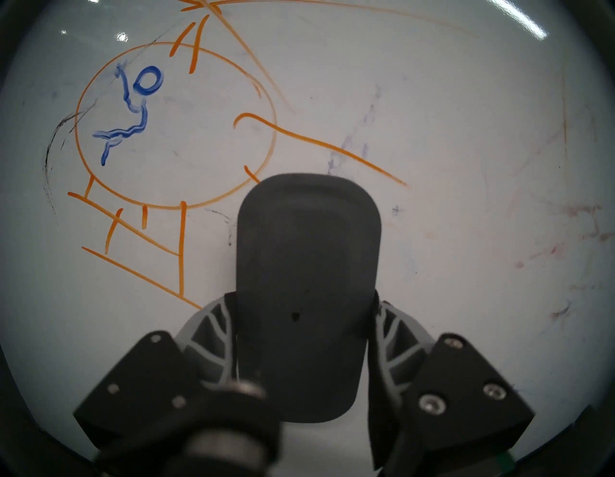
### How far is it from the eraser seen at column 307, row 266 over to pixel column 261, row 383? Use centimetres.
6.2

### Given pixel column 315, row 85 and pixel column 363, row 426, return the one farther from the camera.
pixel column 363, row 426

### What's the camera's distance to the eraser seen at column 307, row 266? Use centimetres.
9.2

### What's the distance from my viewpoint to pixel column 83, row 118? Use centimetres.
11.4

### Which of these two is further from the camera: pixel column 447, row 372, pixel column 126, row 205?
pixel column 126, row 205

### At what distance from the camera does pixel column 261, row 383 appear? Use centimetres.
10.4

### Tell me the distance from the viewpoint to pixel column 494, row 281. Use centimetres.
11.3

